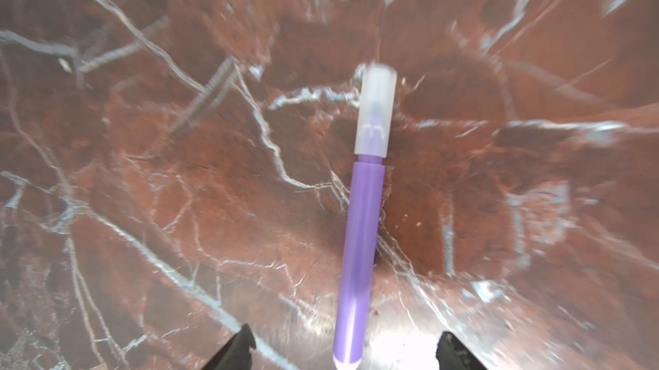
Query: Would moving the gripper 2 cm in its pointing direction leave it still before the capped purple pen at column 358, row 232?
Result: yes
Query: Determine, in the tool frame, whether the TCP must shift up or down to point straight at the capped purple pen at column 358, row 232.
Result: up
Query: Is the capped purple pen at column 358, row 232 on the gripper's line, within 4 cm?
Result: yes
